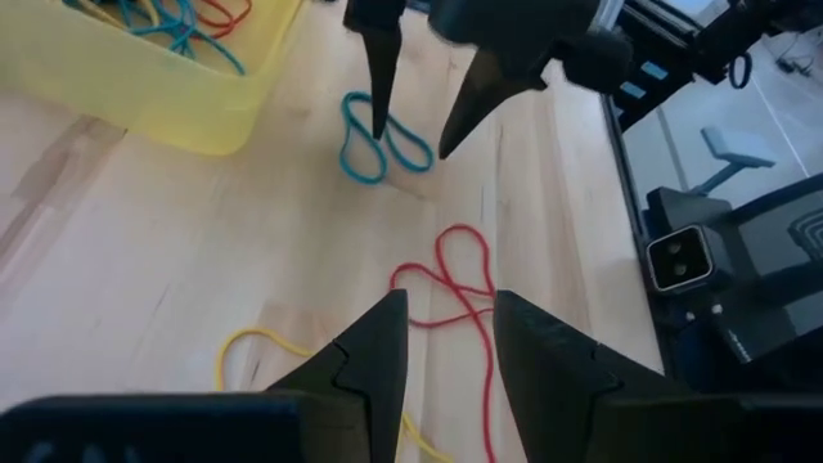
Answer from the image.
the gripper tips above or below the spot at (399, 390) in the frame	above
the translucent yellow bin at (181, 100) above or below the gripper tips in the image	above
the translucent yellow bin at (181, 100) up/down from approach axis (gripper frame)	up: 4.9 centimetres
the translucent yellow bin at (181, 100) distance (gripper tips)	15.8 centimetres
